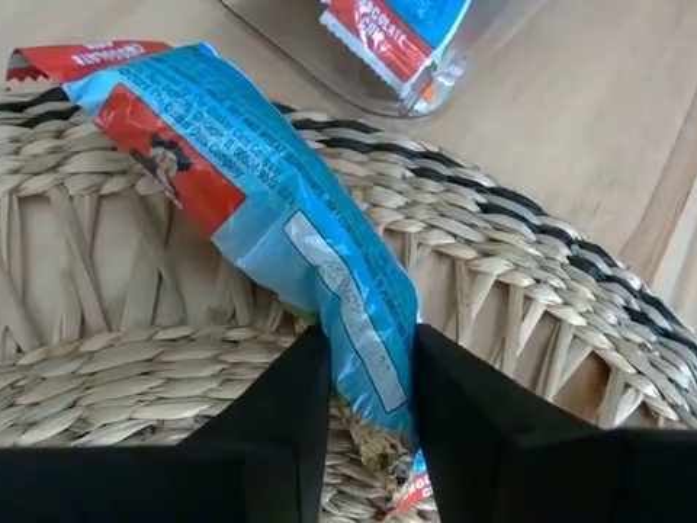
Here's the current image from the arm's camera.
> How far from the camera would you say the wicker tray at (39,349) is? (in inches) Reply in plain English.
From the viewpoint of this photo, the wicker tray at (39,349) is 4.0 in away.
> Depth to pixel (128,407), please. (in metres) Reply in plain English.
The distance from the camera to pixel (128,407) is 0.102 m.
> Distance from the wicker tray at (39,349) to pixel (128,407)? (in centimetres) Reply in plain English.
As the crow flies, pixel (128,407) to the wicker tray at (39,349) is 2.4 cm.
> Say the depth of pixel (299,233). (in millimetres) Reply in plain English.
Pixel (299,233) has a depth from the camera of 93 mm.
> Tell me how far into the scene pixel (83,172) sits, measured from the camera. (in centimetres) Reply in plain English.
Relative to the camera, pixel (83,172) sits at a depth of 11.3 cm.
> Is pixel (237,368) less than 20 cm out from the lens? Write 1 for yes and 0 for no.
1
